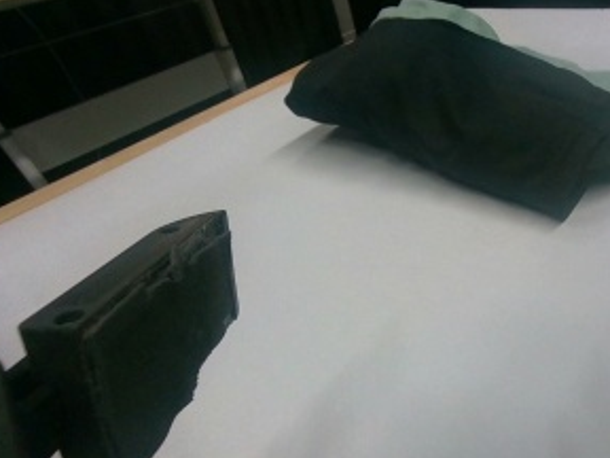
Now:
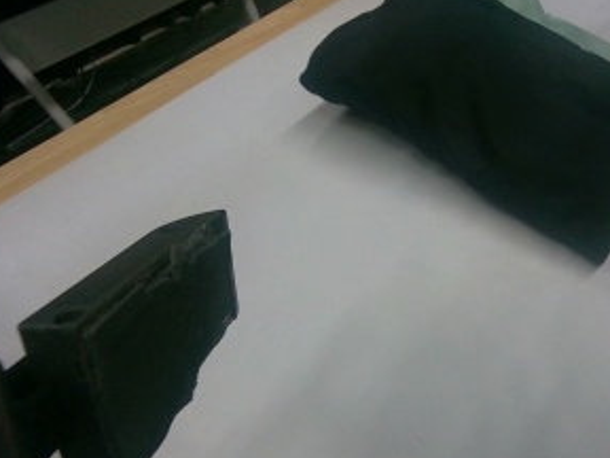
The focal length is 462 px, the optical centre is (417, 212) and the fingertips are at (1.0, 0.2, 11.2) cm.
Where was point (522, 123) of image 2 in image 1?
[481, 106]
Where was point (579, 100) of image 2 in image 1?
[532, 89]
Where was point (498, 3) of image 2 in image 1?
[458, 26]
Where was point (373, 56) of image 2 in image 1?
[349, 68]
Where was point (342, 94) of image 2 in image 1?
[322, 107]
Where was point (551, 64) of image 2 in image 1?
[506, 66]
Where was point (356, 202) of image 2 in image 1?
[337, 197]
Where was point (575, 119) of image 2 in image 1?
[528, 100]
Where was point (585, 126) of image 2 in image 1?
[538, 104]
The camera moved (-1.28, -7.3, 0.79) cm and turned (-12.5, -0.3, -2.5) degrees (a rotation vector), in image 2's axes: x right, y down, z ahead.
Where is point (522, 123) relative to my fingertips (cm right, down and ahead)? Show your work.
Match in image 1: (481, 106)
Lens distortion: small
With the camera's turn undone = (481, 106) rotated by (12.5, 0.3, 2.5) degrees = (496, -4)
Disparity in y = -4 − 123 = -127 px
Pixels from centre = -4 − 212 = -216 px
Depth = (focal length × move down − pixels from centre × move ahead) / disparity = (462 × (-7.3) − (-216) × 0.79) / (-127) = (-3372.6 − (-170.64)) / (-127) = -3201.96 / (-127) = 25.2 cm
Right of the camera = (x − centre x) × depth / focal length = (522 − 417) × 25.2 / 462 = 5.7 cm
Down from the camera = (y − centre y) × depth / focal length = (123 − 212) × 25.2 / 462 = -4.9 cm
Offset = (right, down, depth) − fingertips = (5.7, -4.9, 25.2) − (1.0, 0.2, 11.2) = (4.7, -5.1, 14.0) cm
Between the fingers? no
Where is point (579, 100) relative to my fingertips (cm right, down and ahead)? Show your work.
Match in image 1: (532, 89)
Lens distortion: small
With the camera's turn undone = (532, 89) rotated by (12.5, 0.3, 2.5) degrees = (553, -22)
Disparity in y = -22 − 100 = -122 px
Pixels from centre = -22 − 212 = -234 px
Depth = (focal length × move down − pixels from centre × move ahead) / disparity = (462 × (-7.3) − (-234) × 0.79) / (-122) = (-3372.6 − (-184.86)) / (-122) = -3187.74 / (-122) = 26.1 cm
Right of the camera = (x − centre x) × depth / focal length = (579 − 417) × 26.1 / 462 = 9.2 cm
Down from the camera = (y − centre y) × depth / focal length = (100 − 212) × 26.1 / 462 = -6.3 cm
Offset = (right, down, depth) − fingertips = (9.2, -6.3, 26.1) − (1.0, 0.2, 11.2) = (8.2, -6.5, 14.9) cm
Between the fingers? no
